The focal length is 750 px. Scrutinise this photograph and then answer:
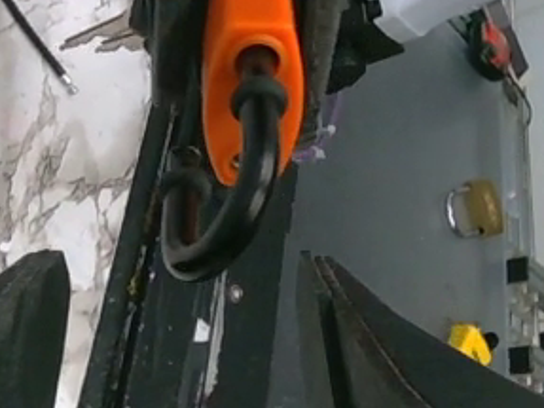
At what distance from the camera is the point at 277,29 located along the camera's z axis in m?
0.141

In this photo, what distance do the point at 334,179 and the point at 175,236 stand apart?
0.551m

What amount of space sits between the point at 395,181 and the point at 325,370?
2.144 ft

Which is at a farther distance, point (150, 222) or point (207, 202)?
point (150, 222)

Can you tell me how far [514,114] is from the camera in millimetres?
1053

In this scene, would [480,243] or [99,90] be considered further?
[480,243]

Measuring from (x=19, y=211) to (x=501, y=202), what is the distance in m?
0.645

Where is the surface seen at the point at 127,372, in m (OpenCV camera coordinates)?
(-0.090, 0.105, 0.461)

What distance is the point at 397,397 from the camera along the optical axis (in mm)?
80

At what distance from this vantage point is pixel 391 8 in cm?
48.1

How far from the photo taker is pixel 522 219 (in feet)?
3.249

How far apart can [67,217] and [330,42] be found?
0.316 meters

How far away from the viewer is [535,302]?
933 millimetres

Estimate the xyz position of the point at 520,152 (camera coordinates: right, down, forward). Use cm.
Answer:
(33.7, -7.0, 103.9)

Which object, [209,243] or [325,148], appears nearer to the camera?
[209,243]

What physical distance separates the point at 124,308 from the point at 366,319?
1.254 feet

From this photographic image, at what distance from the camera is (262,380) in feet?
1.789

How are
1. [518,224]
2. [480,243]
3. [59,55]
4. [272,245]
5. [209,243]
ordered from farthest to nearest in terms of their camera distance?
[518,224] → [480,243] → [272,245] → [59,55] → [209,243]

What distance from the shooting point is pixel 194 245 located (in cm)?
12.4

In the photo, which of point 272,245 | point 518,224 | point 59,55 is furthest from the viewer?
point 518,224

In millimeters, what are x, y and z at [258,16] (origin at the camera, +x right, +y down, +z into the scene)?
(-3, -36, 143)

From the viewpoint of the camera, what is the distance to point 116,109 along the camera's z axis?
19.69 inches

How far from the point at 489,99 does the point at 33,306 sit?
3.127ft
